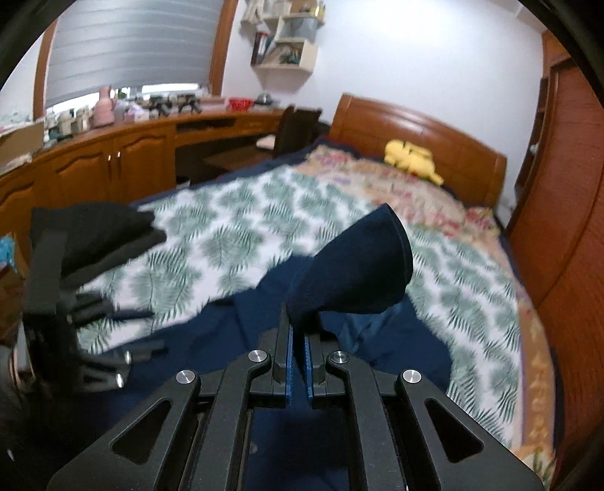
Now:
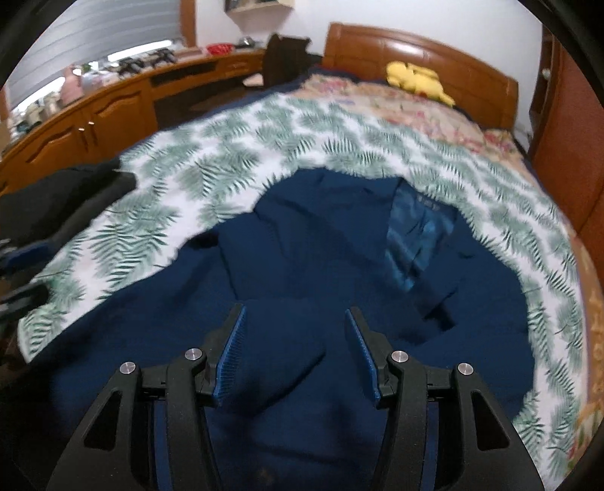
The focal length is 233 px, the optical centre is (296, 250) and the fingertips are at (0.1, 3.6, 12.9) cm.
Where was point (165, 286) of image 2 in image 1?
[196, 328]
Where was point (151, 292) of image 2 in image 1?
[186, 331]
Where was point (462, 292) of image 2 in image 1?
[396, 357]
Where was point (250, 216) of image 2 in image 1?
[255, 290]
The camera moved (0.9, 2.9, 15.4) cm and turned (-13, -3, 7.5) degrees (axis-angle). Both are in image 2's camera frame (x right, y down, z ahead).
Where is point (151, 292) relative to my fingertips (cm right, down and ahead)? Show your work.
Same point in image 1: (186, 331)
Lens distortion: too large to triangulate
Depth by eye ~ 21.3 cm
Right of the camera ~ -15.7 cm
Down from the camera ~ 4.5 cm
From the fingertips = (right, down, depth) - fingertips = (-15.7, 4.5, 21.3) - (0.1, 3.6, 12.9) = (-15.8, 0.9, 8.4) cm
If I closed now, would that point be between the fingertips? no
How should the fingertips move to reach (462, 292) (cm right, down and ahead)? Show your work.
Same point in image 1: (396, 357)
Lens distortion: too large to triangulate
Depth by eye ~ 22.3 cm
Right of the camera ~ 19.8 cm
Down from the camera ~ 5.0 cm
From the fingertips = (right, down, depth) - fingertips = (19.8, 5.0, 22.3) - (0.1, 3.6, 12.9) = (19.7, 1.4, 9.4) cm
If I closed now, would that point be between the fingertips? no
